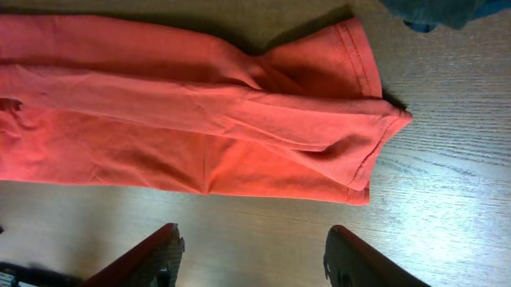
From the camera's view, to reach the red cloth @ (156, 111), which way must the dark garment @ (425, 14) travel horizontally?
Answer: left
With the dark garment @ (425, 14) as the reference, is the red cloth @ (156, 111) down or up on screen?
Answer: down
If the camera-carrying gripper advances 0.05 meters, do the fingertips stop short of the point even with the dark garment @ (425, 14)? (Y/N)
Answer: Y
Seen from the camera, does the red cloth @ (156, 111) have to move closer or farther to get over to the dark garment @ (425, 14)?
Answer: closer
